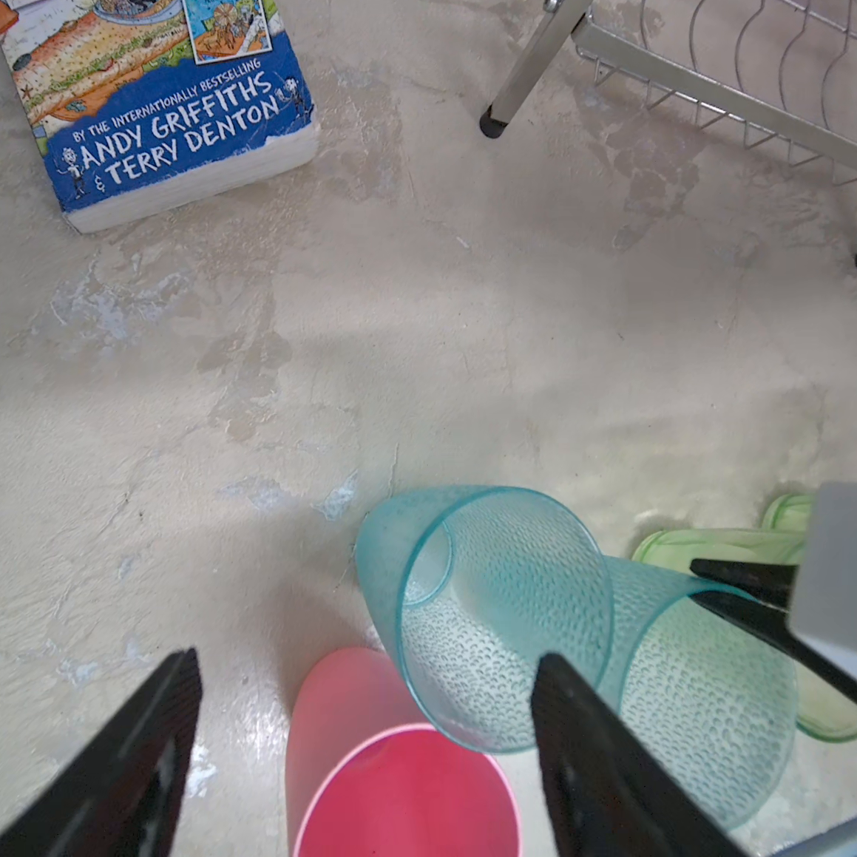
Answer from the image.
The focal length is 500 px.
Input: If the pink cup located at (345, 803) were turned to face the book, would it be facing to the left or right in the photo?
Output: left
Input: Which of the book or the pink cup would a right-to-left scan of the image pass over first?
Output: the pink cup
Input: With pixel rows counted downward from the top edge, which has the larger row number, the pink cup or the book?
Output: the pink cup
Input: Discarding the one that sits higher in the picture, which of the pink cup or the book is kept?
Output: the pink cup
